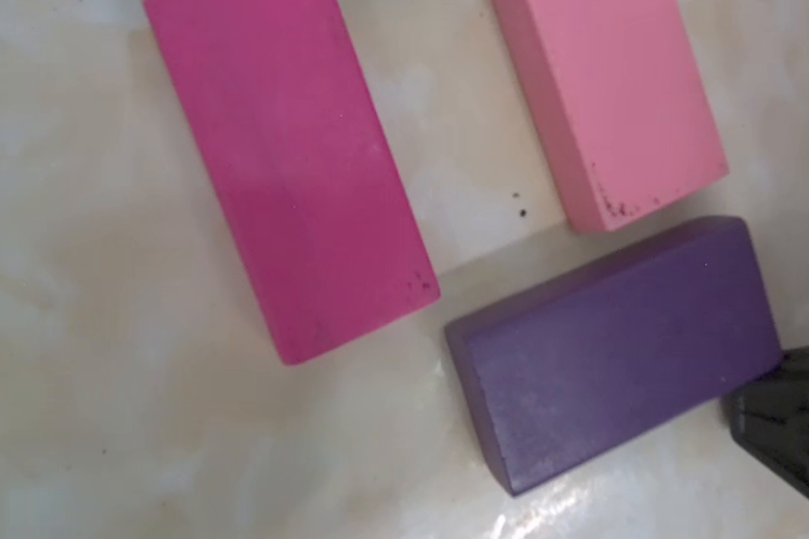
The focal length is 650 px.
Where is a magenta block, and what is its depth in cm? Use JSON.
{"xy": [293, 149], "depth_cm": 10.5}
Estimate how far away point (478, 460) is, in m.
0.13
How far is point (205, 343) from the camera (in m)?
0.12
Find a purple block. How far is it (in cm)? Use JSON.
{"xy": [613, 353], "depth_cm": 11.9}
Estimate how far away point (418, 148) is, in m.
0.12
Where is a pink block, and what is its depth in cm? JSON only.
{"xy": [599, 36], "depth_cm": 11.6}
